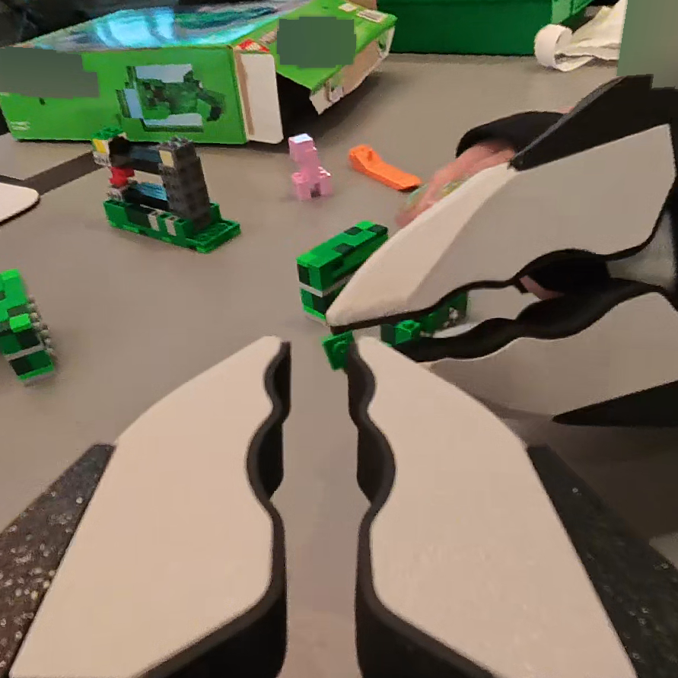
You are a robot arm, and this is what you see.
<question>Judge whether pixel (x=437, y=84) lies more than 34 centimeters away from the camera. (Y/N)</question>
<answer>Y</answer>
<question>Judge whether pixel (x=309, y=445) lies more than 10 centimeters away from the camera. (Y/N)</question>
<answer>Y</answer>
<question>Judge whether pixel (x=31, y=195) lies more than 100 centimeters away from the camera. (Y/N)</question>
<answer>N</answer>
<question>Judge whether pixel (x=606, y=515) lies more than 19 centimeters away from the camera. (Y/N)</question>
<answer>N</answer>
